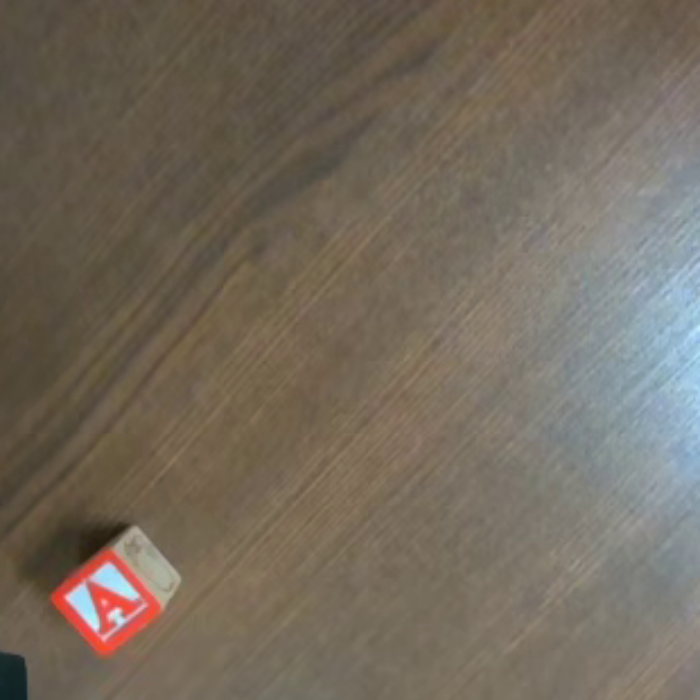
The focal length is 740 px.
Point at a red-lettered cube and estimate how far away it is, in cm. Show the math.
Pixel: (120, 588)
Opposite edges: (90, 559), (146, 624)
Span in the image = sqrt((146 - 90)^2 + (624 - 559)^2) = 86 px
Actual span: about 3.1 cm
Distance = focal length * actual span / span in the image = 740 * 3.1 / 86 = 26.7 cm
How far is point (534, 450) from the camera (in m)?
0.29
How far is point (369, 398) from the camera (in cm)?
28.7
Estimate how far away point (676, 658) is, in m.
0.30
